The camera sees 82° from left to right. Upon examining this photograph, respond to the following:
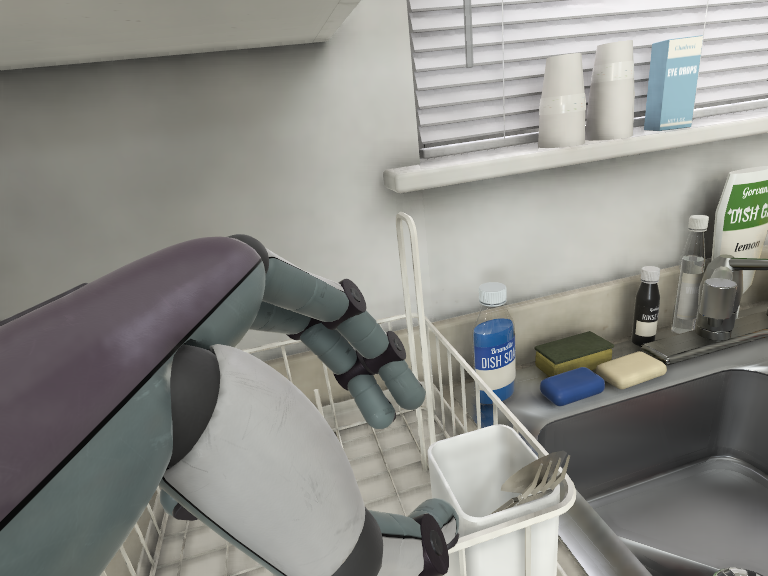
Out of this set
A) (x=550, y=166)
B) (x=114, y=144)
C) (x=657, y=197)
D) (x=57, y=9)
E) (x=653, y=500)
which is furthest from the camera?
(x=657, y=197)

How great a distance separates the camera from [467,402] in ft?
2.00

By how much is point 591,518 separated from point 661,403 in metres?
0.26

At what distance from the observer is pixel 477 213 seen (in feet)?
1.98

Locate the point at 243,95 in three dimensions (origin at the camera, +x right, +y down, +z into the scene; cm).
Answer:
(-15.4, -21.1, 48.4)

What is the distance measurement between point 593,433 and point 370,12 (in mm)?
587

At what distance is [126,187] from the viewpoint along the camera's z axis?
1.587ft

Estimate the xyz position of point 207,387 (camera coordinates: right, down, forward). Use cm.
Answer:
(-3.1, 1.8, 7.8)

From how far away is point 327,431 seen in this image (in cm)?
9.4

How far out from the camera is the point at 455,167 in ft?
1.70

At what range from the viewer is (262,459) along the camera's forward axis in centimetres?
8.0

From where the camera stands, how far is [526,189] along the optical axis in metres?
0.61

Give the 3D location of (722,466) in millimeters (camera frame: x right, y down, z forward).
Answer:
(503, 265, 656)

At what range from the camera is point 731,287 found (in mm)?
415

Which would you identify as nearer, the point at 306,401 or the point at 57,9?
the point at 306,401

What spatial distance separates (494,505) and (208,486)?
0.35 meters

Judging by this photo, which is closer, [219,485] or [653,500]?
[219,485]

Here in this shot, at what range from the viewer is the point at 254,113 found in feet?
1.62

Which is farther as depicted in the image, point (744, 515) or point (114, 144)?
point (744, 515)

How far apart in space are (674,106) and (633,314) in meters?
0.31

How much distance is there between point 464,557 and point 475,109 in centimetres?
51.3

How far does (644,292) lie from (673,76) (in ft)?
0.96

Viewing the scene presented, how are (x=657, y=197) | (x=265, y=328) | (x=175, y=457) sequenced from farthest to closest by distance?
(x=657, y=197) > (x=265, y=328) > (x=175, y=457)
